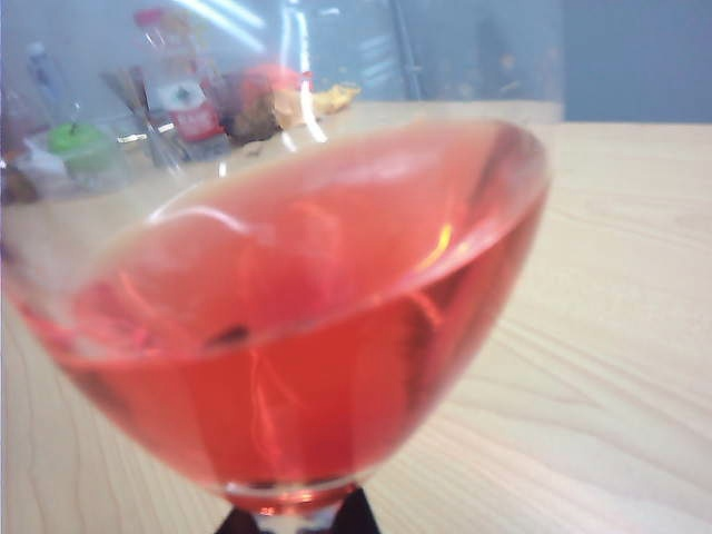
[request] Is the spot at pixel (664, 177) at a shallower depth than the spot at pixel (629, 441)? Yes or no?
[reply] No
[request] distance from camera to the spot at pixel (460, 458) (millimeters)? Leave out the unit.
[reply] 213
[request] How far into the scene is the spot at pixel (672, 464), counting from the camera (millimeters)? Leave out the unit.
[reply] 187
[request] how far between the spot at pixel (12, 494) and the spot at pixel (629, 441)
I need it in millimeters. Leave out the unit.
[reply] 301
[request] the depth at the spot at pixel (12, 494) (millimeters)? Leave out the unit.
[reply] 265
